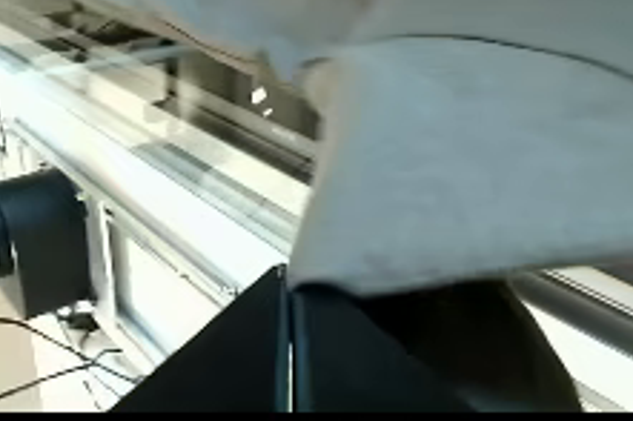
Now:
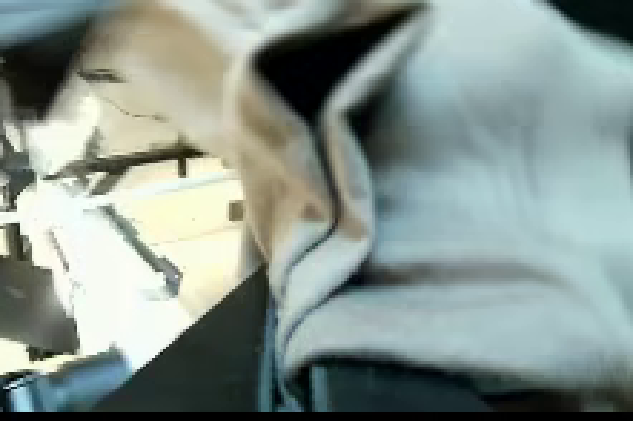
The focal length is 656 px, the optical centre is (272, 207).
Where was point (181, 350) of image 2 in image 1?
on the gripper
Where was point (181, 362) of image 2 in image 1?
on the gripper
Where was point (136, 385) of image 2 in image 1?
on the gripper
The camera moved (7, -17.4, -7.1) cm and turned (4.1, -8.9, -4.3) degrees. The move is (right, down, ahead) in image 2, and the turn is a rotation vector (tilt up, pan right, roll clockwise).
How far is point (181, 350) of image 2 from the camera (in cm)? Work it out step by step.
Same point in image 1: it moves with the camera, so can't triangulate
Depth ≈ 11.7 cm
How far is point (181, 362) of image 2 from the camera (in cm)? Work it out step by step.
Same point in image 1: it moves with the camera, so can't triangulate
Depth ≈ 11.2 cm
